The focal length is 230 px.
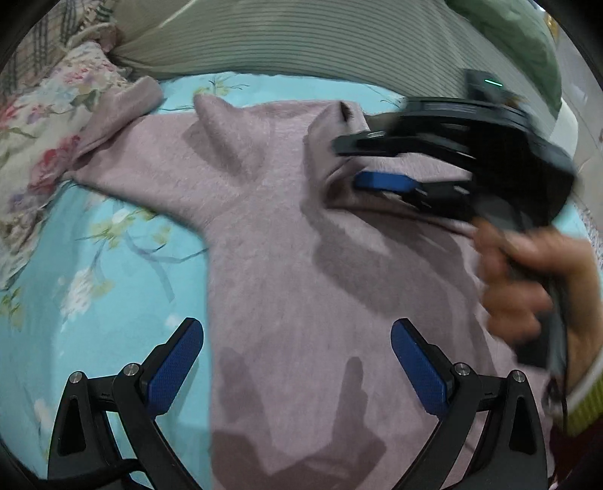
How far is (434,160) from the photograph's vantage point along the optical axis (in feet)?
0.823

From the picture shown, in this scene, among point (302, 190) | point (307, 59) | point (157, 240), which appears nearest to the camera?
point (157, 240)

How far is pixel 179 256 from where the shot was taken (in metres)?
0.167

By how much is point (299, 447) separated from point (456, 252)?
0.217m

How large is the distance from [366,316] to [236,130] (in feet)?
0.700

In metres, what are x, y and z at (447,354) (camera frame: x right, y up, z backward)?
(0.118, -0.080, -0.140)

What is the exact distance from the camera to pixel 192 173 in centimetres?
20.8

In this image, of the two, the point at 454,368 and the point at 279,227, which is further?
the point at 279,227

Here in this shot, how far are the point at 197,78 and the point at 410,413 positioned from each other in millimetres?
532

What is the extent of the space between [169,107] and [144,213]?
0.218 meters

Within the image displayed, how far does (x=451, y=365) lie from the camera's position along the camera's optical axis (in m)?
0.064

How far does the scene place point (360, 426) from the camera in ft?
0.364

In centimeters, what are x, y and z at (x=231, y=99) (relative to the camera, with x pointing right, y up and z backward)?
(-9.6, 22.7, -28.0)

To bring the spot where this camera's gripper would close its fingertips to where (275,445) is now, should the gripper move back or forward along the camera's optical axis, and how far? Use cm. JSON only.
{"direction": "back", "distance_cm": 3.0}

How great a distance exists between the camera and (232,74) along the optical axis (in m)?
0.312

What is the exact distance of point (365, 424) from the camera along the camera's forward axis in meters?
0.111

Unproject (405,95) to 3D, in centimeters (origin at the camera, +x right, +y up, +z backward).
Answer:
(21.2, 30.6, -33.7)

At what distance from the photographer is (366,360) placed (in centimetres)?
13.5

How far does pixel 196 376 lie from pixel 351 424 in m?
0.102

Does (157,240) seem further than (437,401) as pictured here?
Yes

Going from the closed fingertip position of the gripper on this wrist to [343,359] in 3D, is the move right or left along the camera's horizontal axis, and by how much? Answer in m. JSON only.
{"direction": "right", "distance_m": 0.030}

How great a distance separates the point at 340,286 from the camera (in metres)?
0.162

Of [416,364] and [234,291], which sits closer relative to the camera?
[416,364]

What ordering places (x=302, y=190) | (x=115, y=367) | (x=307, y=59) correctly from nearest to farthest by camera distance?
(x=115, y=367) < (x=302, y=190) < (x=307, y=59)

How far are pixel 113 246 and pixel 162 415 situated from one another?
0.148 m

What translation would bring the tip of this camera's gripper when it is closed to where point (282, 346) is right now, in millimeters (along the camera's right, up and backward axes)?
(-8, -23, -5)

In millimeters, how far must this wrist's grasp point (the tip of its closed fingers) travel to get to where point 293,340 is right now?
21
